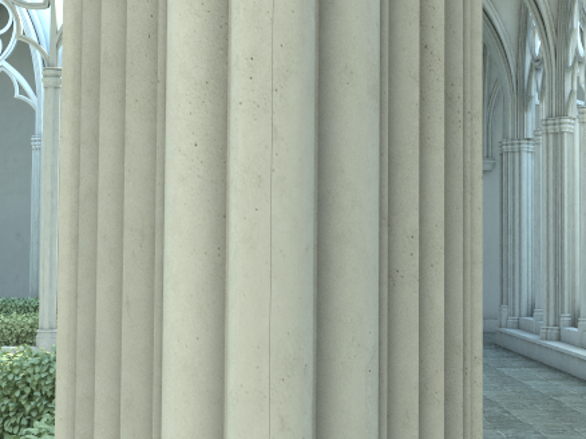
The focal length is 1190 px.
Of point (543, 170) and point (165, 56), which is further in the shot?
point (543, 170)

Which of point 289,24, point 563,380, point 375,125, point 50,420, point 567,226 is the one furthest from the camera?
point 567,226

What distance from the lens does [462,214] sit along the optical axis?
6.42 ft

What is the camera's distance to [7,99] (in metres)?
27.8

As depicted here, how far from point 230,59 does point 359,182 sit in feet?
0.87

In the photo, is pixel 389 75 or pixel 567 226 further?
pixel 567 226

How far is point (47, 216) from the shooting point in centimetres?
1499

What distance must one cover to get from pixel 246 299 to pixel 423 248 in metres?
0.36

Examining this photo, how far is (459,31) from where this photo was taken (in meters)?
1.97

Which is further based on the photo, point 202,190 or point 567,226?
point 567,226

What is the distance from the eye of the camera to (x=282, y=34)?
5.58ft

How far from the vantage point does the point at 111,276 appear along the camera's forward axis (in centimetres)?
191

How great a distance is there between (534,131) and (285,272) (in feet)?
66.5

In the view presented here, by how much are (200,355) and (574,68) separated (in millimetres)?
18048

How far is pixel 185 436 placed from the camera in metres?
1.78

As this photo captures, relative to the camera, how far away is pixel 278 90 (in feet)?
5.57

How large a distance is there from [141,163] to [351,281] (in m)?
0.39

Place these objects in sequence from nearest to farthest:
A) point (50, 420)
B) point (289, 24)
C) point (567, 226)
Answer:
point (289, 24) < point (50, 420) < point (567, 226)

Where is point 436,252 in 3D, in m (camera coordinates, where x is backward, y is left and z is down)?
(-1.91, -0.23, 0.05)

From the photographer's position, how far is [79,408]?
1.94 metres

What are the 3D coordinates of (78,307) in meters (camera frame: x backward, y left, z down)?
(-1.95, 0.34, 0.14)

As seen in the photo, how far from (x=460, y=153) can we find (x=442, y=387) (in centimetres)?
39

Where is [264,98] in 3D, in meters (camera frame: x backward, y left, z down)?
(-1.70, 0.04, -0.17)
